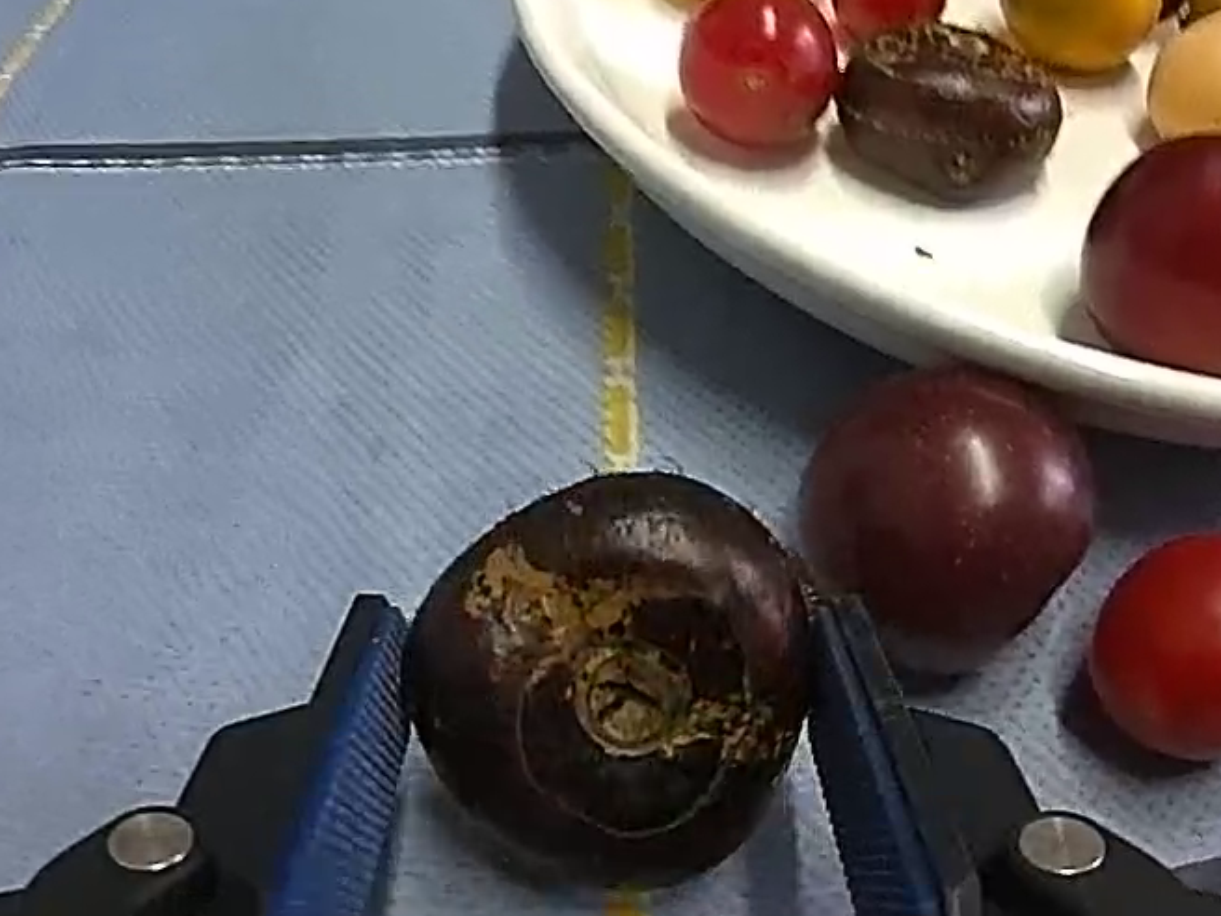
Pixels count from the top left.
In image terms, which way, left or right, should the gripper shift to go from the red tomato at [1207, 643] over to the purple plum at [952, 512]? -> left
If a printer prints this photo starting from its bottom edge, which of the purple plum at [952, 512] or the dark brown fruit at [611, 702] gets printed first? -> the dark brown fruit
From the viewpoint of someone looking back toward the camera, is the purple plum at [952, 512] on their right or left? -> left
After turning the image 90 degrees clockwise, is the dark brown fruit at [611, 702] below or above the red tomato at [1207, 643]? -> above
